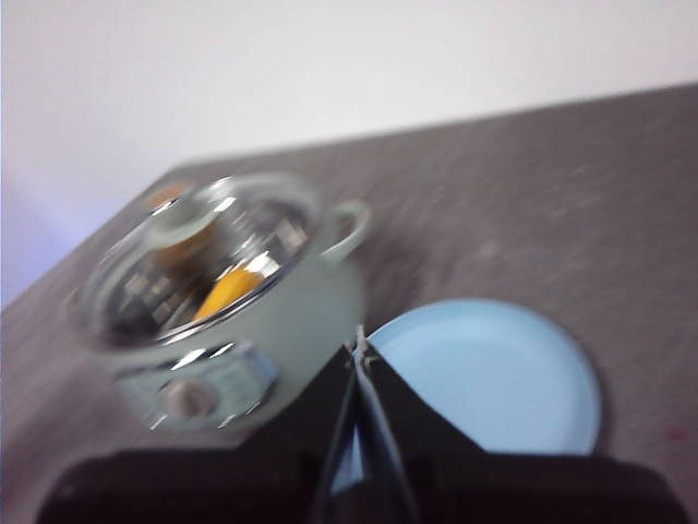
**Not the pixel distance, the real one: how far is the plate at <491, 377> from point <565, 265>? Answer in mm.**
Around 146 millimetres.

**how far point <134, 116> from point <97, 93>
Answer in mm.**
87 millimetres or so.

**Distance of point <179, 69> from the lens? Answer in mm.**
That's 937 millimetres.

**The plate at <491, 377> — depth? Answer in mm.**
The camera is 394 millimetres from the plate at <491, 377>.

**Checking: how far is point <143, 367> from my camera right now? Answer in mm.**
Depth: 368 millimetres.

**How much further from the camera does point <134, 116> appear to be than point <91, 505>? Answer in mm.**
That's about 1007 millimetres.

